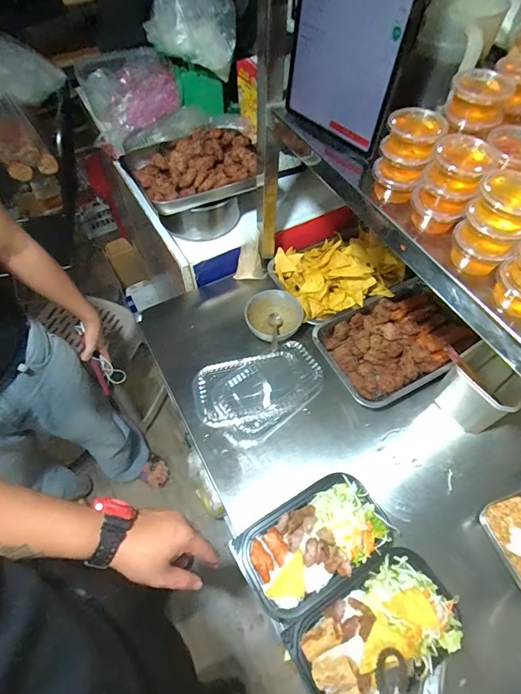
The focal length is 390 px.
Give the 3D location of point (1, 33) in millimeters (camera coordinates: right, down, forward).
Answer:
(-669, -809, 1010)

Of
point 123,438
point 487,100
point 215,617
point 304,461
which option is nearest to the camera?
point 487,100

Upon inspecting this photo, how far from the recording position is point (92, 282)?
5.726 feet

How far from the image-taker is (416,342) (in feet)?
2.491

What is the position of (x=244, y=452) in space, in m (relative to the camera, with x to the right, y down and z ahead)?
(-0.028, 0.186, 0.687)

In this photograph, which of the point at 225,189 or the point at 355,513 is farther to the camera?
the point at 225,189

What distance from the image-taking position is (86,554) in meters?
0.431

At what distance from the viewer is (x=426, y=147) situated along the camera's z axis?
0.409m

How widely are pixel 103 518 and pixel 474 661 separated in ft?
1.812

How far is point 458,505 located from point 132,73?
117.2 centimetres

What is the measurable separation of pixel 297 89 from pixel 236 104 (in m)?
0.618

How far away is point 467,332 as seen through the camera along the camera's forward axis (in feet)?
2.576

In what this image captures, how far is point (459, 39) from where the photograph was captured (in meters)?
0.467

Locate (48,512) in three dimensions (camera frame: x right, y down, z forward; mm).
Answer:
(-227, 177, 419)

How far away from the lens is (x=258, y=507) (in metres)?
0.676

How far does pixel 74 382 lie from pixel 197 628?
0.947m

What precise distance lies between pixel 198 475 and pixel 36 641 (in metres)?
0.969

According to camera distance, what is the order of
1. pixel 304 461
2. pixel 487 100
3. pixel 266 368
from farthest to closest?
pixel 266 368
pixel 304 461
pixel 487 100

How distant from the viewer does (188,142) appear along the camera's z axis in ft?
2.671

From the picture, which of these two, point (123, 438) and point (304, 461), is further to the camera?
point (123, 438)

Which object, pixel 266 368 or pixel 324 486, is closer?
pixel 324 486

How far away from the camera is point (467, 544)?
0.633m

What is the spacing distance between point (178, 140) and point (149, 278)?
704mm
